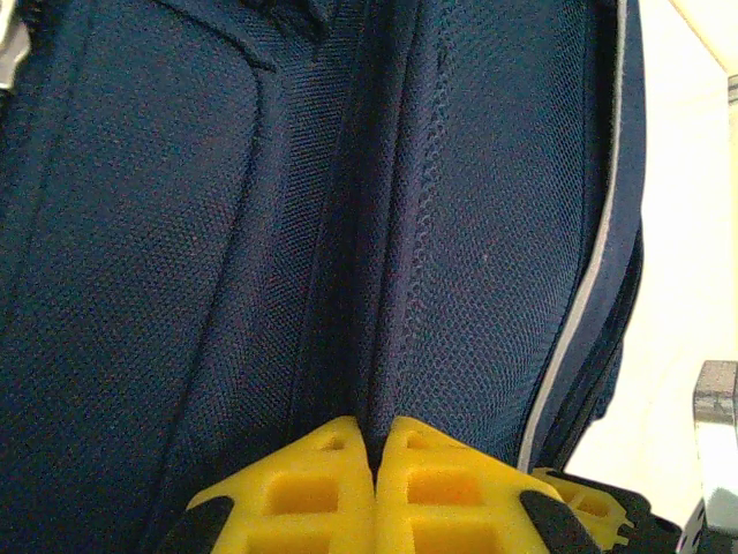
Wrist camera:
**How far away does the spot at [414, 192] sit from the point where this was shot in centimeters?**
8.9 centimetres

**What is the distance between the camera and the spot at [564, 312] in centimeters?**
12.7 centimetres

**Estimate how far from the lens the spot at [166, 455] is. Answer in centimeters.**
9.5 centimetres

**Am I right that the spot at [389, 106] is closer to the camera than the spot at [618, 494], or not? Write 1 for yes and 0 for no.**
1

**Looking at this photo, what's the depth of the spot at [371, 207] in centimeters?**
9.2 centimetres

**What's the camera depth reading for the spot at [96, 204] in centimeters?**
8.9 centimetres

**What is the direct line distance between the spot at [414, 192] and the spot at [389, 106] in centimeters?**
1.9 centimetres

